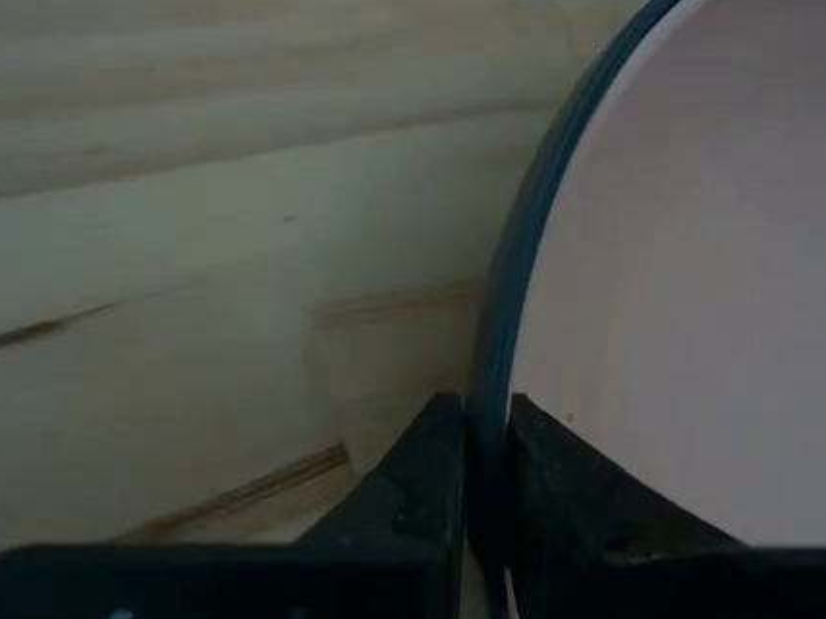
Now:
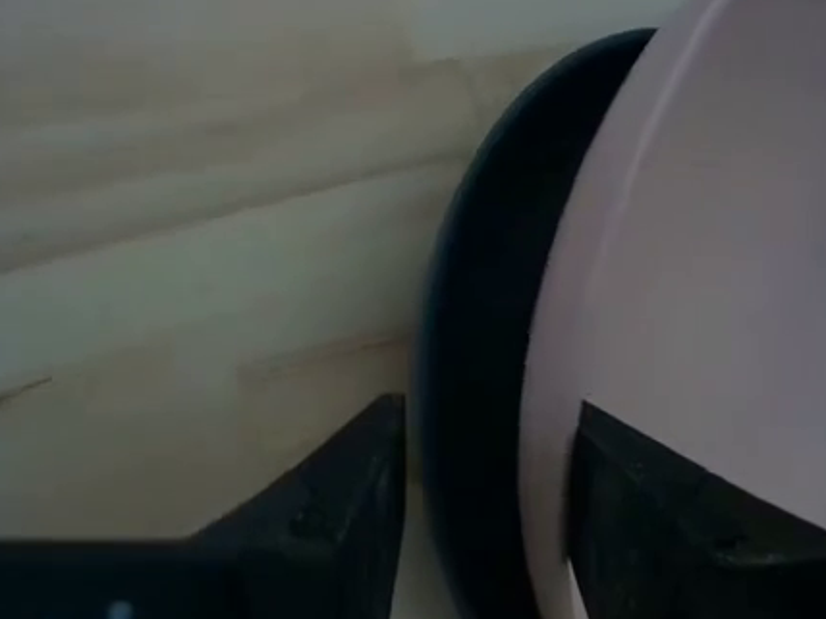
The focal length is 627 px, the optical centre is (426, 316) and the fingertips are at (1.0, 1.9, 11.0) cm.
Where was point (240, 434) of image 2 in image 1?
[303, 382]
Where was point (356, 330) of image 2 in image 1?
[426, 281]
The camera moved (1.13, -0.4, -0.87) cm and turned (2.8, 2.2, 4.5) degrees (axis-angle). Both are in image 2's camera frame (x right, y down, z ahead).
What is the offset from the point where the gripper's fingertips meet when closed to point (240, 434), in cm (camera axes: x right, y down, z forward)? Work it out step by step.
Same point in image 1: (303, 382)
Lens distortion: small
Without the rotation = (303, 382) rotated by (-2.8, -2.2, -4.5) degrees = (284, 424)
Parallax in x = 284 - 240 = 44 px
Pixels from centre = 284 - 426 = -142 px
Depth = (focal length * move right - pixels from centre * move ahead) / parallax = (627 * 1.13 - (-142) * (-0.87)) / 44 = (708.51 - 123.54) / 44 = 584.97 / 44 = 13.3 cm
Right of the camera = (x - centre x) * depth / focal length = (240 - 426) * 13.3 / 627 = -3.9 cm
Down from the camera = (y - centre y) * depth / focal length = (434 - 316) * 13.3 / 627 = 2.5 cm
Offset = (right, down, depth) - fingertips = (-3.9, 2.5, 13.3) - (1.0, 1.9, 11.0) = (-4.9, 0.6, 2.3) cm
Between the fingers? no
